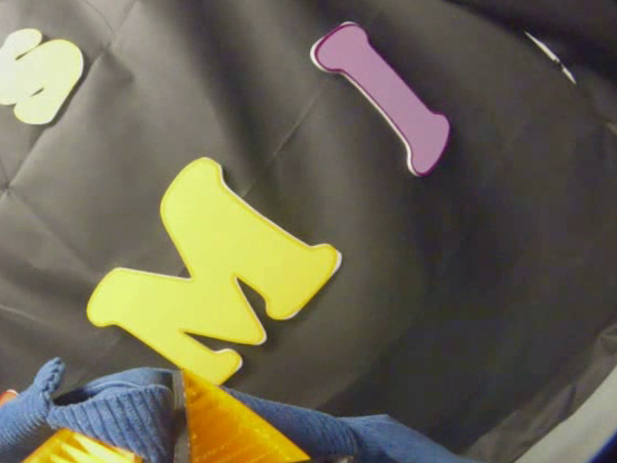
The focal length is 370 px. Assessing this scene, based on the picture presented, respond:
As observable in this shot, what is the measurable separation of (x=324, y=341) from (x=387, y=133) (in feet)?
1.245

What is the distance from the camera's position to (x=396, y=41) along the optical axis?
536mm

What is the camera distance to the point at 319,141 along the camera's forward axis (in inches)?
21.06

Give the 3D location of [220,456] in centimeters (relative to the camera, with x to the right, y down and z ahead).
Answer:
(-1.6, 6.7, 7.6)

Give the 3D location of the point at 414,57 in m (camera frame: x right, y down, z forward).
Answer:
(0.218, -0.324, 0.541)

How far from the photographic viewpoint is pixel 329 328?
0.558 meters

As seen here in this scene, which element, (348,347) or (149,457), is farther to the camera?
(348,347)

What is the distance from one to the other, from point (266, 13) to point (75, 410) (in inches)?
25.12

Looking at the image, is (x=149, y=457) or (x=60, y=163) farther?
(x=60, y=163)

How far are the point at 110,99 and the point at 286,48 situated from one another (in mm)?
309

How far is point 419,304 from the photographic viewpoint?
57.9 centimetres

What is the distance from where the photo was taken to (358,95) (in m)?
0.537

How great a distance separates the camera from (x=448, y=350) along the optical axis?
1.975 ft

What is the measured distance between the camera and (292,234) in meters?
0.538

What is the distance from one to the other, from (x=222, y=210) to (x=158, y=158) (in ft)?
0.450

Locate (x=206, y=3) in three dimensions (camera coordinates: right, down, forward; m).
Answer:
(-0.128, -0.447, 0.489)

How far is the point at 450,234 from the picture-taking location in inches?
22.75

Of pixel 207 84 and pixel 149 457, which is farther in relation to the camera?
pixel 207 84

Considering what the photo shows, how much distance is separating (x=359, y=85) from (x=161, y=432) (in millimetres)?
571

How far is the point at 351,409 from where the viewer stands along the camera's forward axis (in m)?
0.577

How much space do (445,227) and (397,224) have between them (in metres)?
0.093
